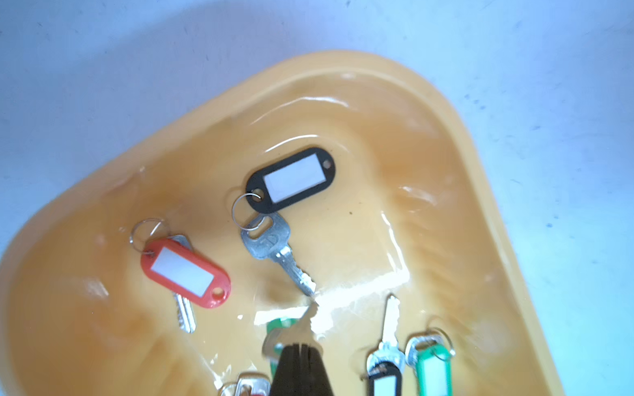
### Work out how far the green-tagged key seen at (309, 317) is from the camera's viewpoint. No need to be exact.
Depth: 16 cm.

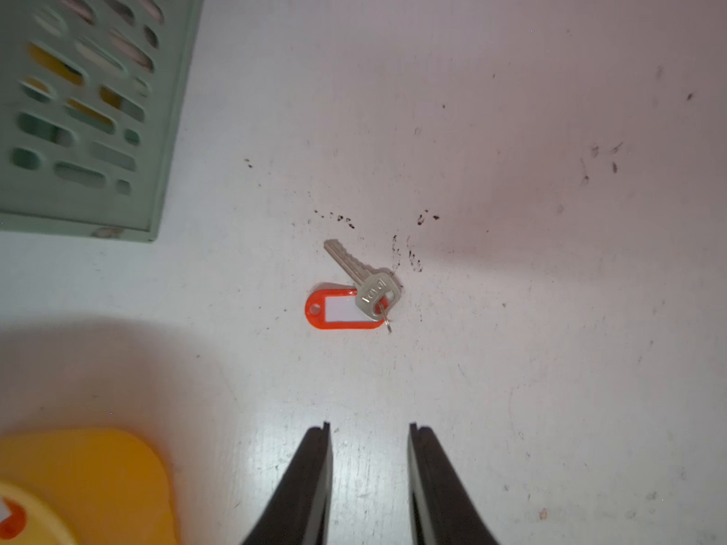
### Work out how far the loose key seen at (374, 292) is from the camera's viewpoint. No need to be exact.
Depth: 18 cm.

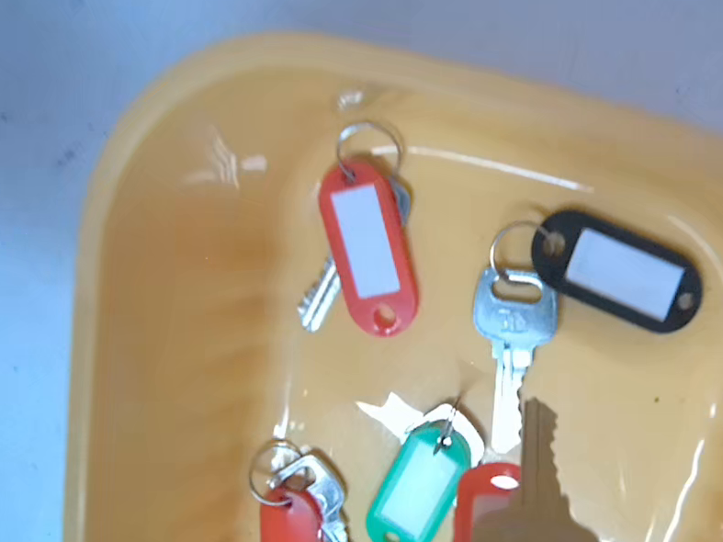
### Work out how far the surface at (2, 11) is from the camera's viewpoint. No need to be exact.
Depth: 23 cm.

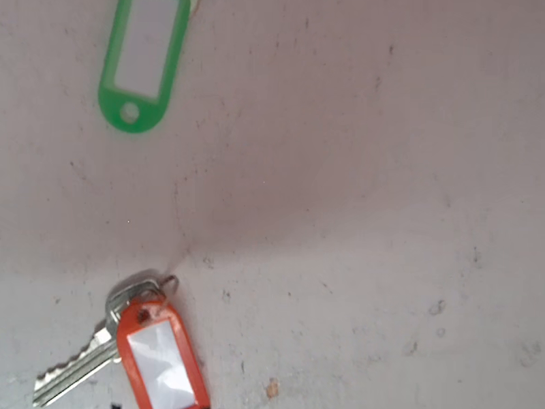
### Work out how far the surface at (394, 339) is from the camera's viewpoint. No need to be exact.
Depth: 18 cm.

